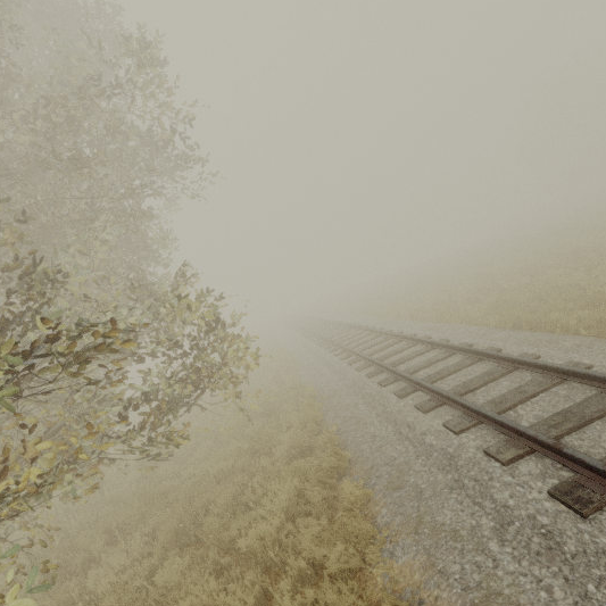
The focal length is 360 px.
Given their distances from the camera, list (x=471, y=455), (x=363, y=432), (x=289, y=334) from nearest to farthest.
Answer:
(x=471, y=455)
(x=363, y=432)
(x=289, y=334)

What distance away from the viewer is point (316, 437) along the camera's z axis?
28.1 feet

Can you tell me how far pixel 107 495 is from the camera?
31.6ft

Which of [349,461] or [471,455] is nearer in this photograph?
[471,455]

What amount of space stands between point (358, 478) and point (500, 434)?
229 cm

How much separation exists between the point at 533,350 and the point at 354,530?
203 inches

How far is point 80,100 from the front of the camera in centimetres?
712

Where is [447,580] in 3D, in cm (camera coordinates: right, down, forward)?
(138, 266, 347)

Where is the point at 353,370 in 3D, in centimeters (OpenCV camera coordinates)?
(156, 209, 1124)

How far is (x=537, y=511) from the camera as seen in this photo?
3.62 metres

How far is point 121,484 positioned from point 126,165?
910 cm

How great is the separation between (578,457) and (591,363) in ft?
9.57

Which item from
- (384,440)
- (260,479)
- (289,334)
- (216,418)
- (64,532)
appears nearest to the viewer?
(384,440)

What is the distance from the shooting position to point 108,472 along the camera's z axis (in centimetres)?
1169

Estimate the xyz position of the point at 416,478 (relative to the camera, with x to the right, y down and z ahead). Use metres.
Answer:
(1.61, 2.48, 5.13)

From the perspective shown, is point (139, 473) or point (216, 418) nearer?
point (139, 473)

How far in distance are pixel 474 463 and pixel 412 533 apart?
48.7 inches

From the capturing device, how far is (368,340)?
559 inches

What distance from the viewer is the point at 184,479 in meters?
9.58

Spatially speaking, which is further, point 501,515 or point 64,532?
point 64,532
